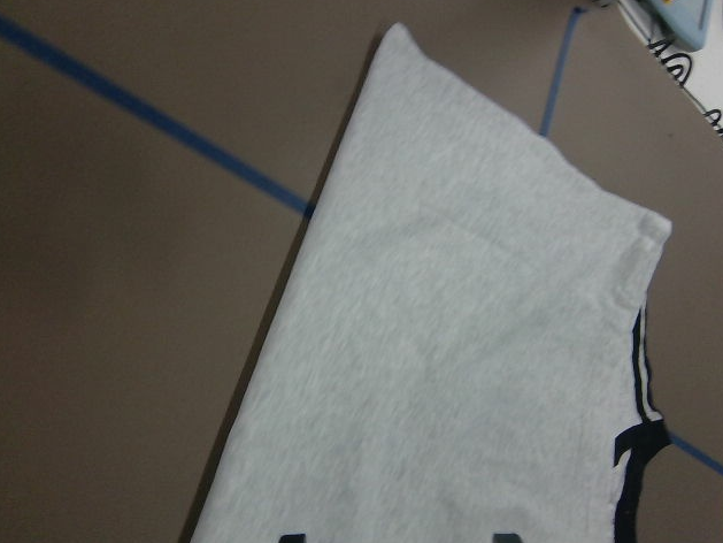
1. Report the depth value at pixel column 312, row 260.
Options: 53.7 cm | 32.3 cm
32.3 cm
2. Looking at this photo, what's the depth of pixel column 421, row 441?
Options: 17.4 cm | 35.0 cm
35.0 cm
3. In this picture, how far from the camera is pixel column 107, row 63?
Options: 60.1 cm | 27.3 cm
27.3 cm
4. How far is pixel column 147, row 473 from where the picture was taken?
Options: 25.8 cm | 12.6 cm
25.8 cm
